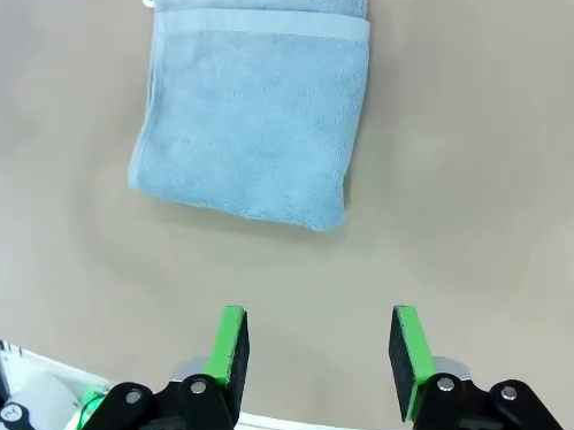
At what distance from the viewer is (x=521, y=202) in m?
0.31

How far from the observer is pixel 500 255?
31.8 cm

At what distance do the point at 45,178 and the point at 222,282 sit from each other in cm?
20.8

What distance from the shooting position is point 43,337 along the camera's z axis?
0.41 m

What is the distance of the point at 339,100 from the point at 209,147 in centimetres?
11.0

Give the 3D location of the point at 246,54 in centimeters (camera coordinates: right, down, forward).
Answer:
(-3.3, -12.7, 31.3)

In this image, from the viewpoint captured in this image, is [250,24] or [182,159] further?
[182,159]

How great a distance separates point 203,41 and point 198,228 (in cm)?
15.6

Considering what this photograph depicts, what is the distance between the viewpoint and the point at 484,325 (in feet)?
1.09

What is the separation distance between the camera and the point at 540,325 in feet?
1.07

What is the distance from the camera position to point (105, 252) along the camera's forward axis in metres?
0.37

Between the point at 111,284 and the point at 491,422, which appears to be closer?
the point at 491,422

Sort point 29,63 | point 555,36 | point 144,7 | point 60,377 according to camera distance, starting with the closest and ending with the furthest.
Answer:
1. point 555,36
2. point 144,7
3. point 29,63
4. point 60,377

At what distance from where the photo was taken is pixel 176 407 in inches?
3.85

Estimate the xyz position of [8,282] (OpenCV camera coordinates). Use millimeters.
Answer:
(-325, 77, 406)

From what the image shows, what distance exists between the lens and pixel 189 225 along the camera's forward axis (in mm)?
354

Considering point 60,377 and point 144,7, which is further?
point 60,377

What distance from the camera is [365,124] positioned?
31.5cm

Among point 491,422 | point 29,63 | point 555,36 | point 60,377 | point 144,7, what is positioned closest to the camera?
point 491,422

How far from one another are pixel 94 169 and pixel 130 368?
20.8 centimetres

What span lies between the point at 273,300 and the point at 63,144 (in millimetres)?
247

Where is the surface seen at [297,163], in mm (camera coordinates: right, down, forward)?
(8, -40, 323)

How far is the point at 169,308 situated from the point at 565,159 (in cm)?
37.7
